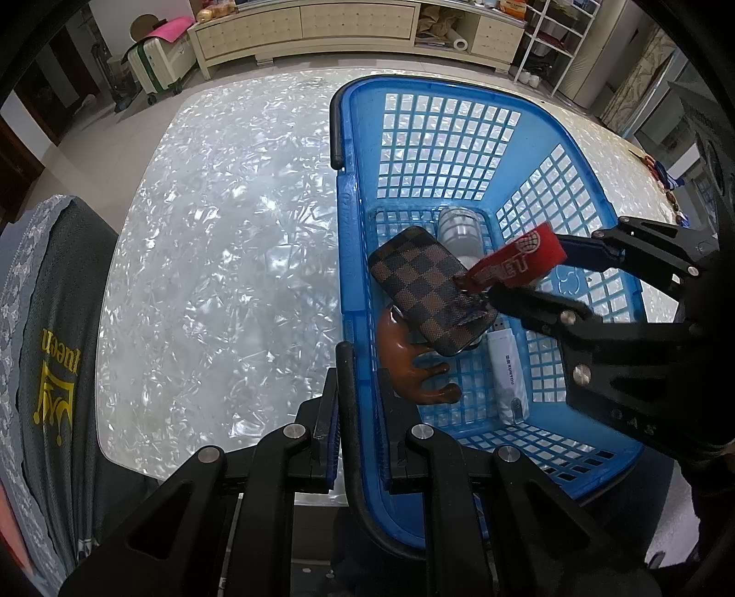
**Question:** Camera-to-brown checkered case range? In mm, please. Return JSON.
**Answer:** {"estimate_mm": 225}

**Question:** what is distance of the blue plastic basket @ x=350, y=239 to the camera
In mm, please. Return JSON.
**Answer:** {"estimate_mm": 125}

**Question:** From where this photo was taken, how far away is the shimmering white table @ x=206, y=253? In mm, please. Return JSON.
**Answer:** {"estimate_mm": 258}

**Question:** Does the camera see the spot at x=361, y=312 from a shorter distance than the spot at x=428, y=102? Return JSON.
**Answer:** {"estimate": true}

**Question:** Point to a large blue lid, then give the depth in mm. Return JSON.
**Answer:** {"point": null, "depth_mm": null}

